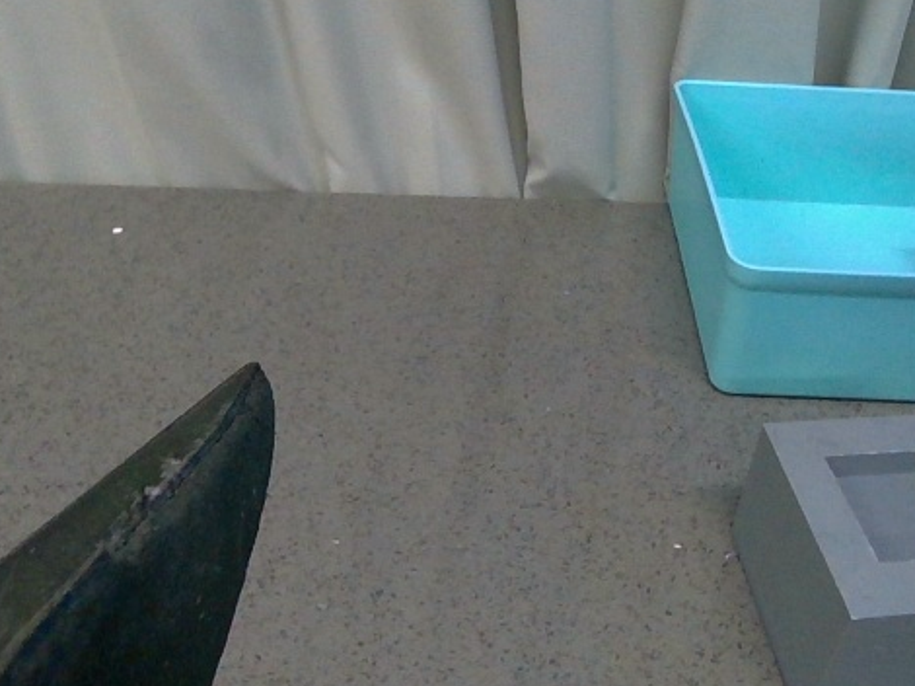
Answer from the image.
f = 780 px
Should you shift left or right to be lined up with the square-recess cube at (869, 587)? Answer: right
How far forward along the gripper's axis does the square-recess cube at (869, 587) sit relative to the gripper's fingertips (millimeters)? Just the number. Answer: 100
